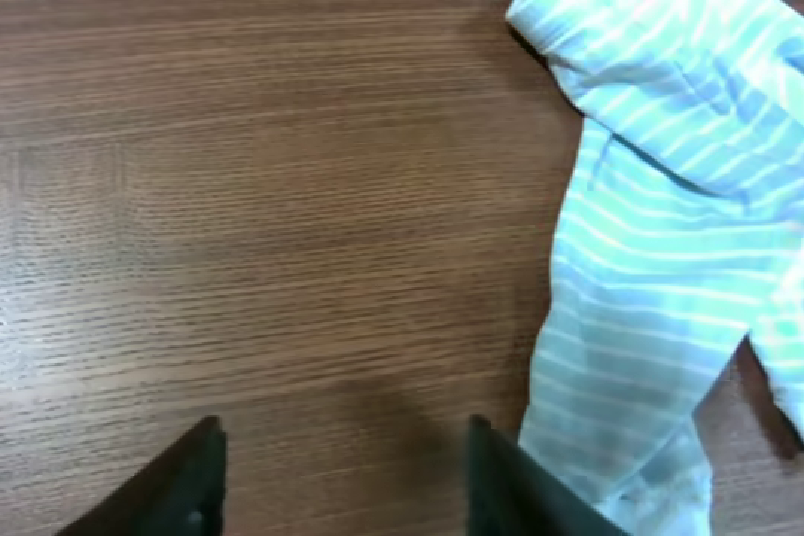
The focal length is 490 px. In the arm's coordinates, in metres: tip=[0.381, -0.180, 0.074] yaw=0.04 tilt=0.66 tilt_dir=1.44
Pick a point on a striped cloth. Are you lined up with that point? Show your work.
Striped cloth: pixel (687, 262)
Spot straight below the gripper: (315, 403)
Offset right in the image ≈ 0.157 m
Offset up in the image ≈ 0.057 m
Image right, in the arm's axes = (cos(yaw), sin(yaw)) = (cos(0.04), sin(0.04)) = (0.999, 0.040)
Image up, in the arm's axes = (-sin(yaw), cos(yaw)) = (-0.040, 0.999)
Move = offset right × image right + offset up × image up = 0.157 × (0.999, 0.040) + 0.057 × (-0.040, 0.999) = (0.155, 0.063) m
New position = tip + move = (0.381, -0.180) + (0.155, 0.063) = (0.536, -0.117) m
Length of the move = √(0.155² + 0.063²) = 0.167 m
Lined up (within 0.02 m)? 0.167 ≥ 0.02, so no
